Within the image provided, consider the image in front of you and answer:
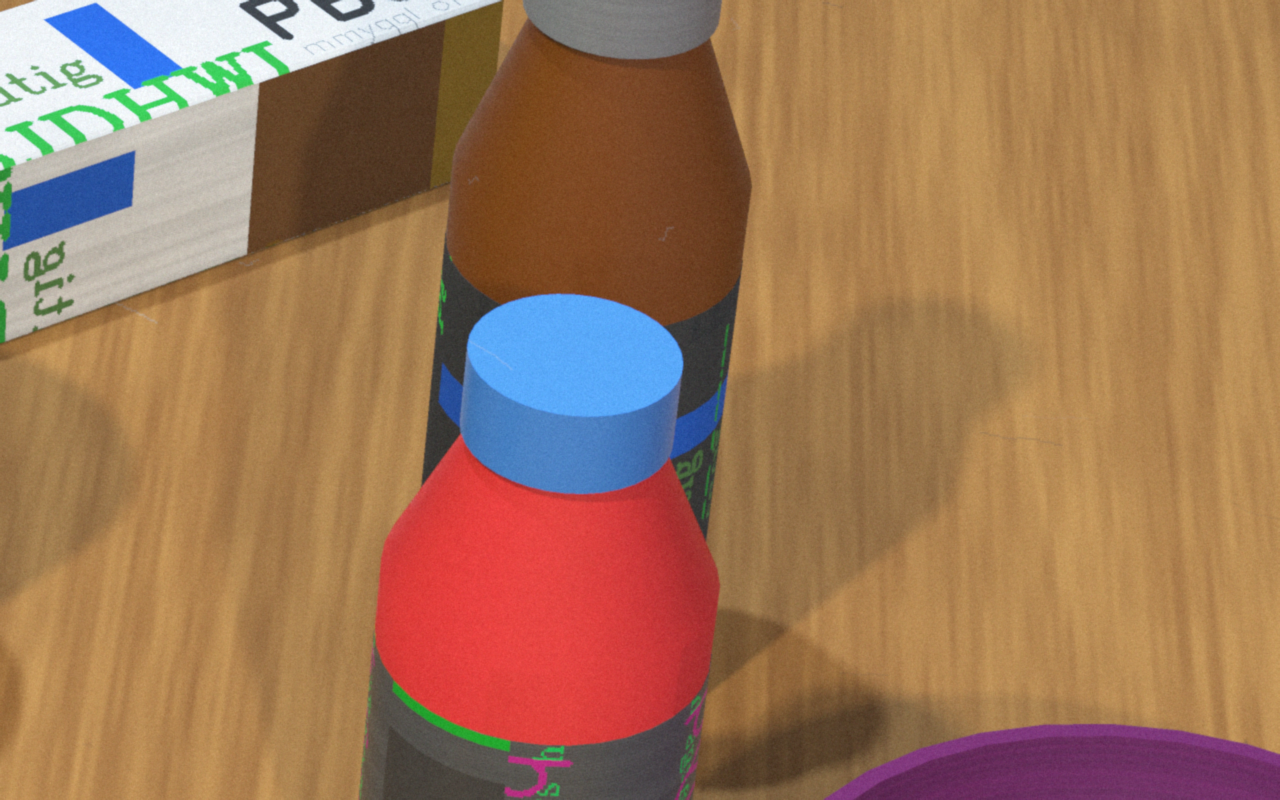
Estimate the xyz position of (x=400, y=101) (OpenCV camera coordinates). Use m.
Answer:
(-0.043, -0.054, 1.033)

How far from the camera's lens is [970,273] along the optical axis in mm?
1046

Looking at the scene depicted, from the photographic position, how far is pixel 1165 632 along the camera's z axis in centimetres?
96.0

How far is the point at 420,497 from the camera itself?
80.7 cm

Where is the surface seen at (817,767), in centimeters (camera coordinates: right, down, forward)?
(2.9, 5.9, 92.1)

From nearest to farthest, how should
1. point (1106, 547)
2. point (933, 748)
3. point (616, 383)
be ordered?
point (616, 383) < point (933, 748) < point (1106, 547)

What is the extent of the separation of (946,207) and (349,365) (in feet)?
0.421

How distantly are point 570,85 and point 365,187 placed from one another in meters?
0.187

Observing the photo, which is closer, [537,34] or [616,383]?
[616,383]

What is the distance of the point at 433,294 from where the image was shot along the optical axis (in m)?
1.023

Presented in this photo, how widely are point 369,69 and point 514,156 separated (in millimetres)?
165

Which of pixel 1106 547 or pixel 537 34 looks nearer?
pixel 537 34

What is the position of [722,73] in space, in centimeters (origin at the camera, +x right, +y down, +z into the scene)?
(1.6, -6.3, 109.6)

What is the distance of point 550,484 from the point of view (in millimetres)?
786

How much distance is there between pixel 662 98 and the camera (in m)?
0.857

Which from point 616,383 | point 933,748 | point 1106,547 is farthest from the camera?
point 1106,547

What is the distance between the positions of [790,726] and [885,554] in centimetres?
5.3

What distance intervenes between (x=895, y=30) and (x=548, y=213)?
26.6cm

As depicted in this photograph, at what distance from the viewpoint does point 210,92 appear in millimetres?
1000

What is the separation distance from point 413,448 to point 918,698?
10.4 centimetres

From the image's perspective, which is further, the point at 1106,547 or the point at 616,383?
the point at 1106,547

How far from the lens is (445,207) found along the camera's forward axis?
104.7 cm

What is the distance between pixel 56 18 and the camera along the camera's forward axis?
1.015 m
